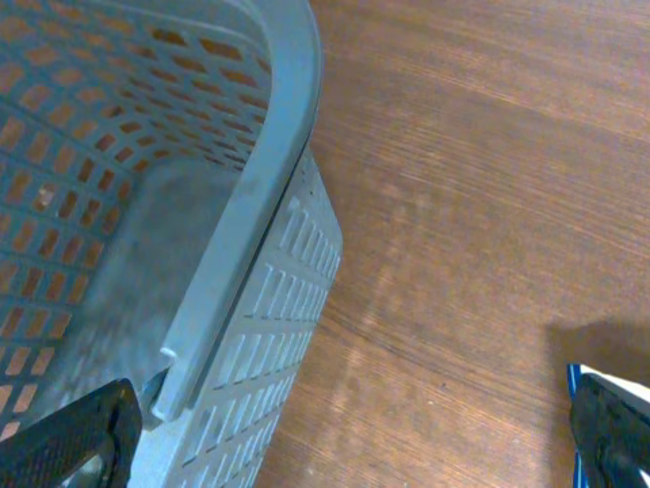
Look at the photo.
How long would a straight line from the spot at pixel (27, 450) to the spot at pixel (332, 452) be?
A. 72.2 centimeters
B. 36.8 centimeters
B.
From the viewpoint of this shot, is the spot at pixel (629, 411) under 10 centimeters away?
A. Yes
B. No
A.
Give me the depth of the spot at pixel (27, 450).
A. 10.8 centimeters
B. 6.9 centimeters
B.
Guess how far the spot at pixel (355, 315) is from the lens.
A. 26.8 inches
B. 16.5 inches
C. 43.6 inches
B.
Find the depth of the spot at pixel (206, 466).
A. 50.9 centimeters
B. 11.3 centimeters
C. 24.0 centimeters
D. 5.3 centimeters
C.
